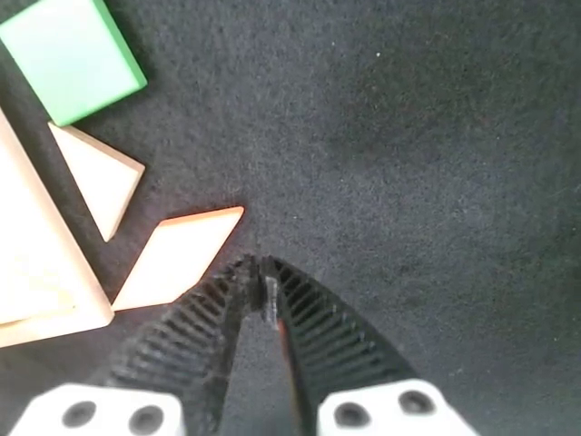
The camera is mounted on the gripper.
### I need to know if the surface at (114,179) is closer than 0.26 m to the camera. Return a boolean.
True

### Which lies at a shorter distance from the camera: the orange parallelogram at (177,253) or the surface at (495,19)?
The surface at (495,19)

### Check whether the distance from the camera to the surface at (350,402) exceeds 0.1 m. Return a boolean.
False

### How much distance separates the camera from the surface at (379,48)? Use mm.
Roughly 138 mm

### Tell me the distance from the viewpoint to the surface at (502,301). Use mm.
Roughly 179 mm

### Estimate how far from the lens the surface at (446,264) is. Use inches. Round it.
Roughly 7 in

